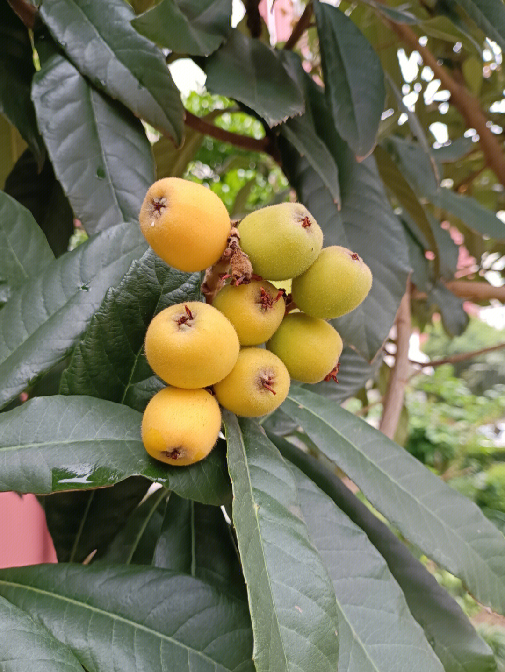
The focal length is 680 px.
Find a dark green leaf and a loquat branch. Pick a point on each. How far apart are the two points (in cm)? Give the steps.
Dark green leaf: at (355, 226), depth: about 38.7 cm
Loquat branch: at (397, 370), depth: about 59.0 cm
Difference in the image plane: about 11.4 cm
Depth difference = 59.0 - 38.7 = 20.3 cm
Distance = sqrt(difference in the image plane^2 + depth difference^2) = sqrt(11.4^2 + 20.3^2) = 23.3 cm
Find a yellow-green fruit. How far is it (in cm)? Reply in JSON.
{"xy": [185, 223], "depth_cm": 23.3}
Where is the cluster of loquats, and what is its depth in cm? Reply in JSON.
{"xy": [240, 312], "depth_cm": 25.1}
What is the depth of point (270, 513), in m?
0.25
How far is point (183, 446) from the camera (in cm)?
24.1
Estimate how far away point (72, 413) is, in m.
0.26
